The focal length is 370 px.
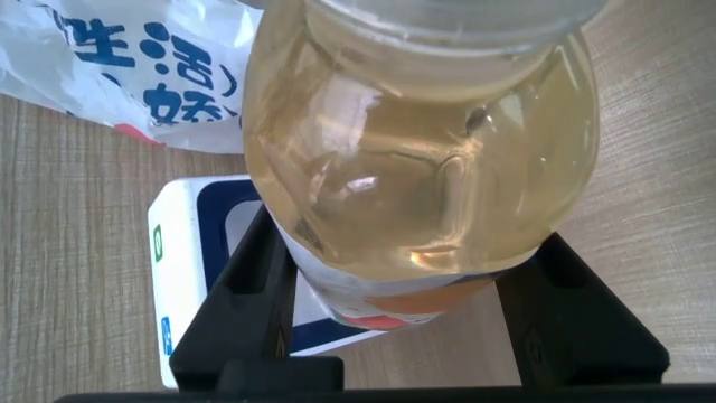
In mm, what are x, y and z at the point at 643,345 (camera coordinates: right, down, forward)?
(52, 26, 66)

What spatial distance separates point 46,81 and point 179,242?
10.6cm

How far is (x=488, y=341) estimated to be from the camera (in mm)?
309

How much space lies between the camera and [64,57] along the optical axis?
0.529ft

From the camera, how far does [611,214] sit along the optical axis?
333mm

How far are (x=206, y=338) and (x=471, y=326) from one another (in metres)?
0.277

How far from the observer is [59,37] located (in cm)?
15.4

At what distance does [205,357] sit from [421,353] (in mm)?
232

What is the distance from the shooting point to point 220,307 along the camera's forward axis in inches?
2.98

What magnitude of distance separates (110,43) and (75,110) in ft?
0.240

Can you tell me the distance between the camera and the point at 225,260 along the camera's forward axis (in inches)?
6.36

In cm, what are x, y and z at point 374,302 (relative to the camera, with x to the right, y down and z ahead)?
(0.4, 2.4, 8.6)

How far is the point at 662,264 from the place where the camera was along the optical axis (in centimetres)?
30.2

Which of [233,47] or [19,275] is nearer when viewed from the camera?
[233,47]

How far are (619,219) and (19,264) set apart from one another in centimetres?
42.5

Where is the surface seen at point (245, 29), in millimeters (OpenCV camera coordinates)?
(-41, -62, 132)

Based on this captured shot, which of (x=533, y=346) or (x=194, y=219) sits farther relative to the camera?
(x=194, y=219)

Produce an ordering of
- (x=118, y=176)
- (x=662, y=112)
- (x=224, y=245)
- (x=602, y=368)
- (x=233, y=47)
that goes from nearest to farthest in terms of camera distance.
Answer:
(x=602, y=368), (x=233, y=47), (x=224, y=245), (x=118, y=176), (x=662, y=112)

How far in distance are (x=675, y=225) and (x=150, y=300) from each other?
384mm

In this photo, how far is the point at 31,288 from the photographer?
6.58 inches

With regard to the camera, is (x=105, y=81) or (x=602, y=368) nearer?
(x=602, y=368)

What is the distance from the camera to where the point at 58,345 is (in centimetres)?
16.6

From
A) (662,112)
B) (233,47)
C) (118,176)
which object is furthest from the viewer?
(662,112)
